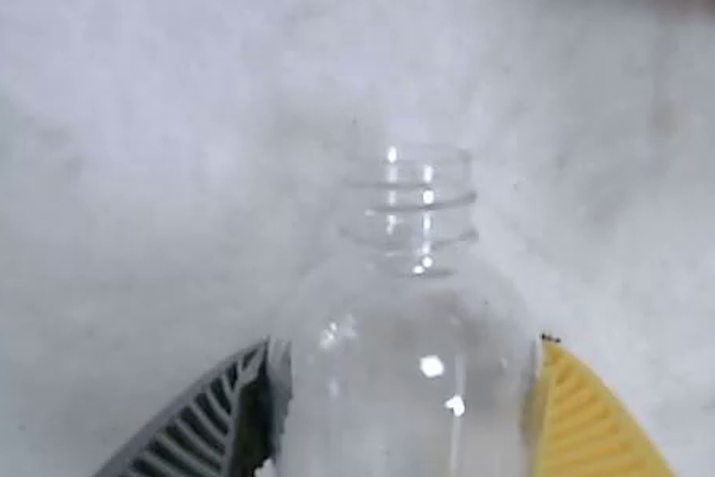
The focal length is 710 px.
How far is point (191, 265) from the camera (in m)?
0.133
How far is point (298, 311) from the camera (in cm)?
13.6
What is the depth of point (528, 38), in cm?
11.8
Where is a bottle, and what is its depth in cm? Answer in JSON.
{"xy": [405, 360], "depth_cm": 13.3}
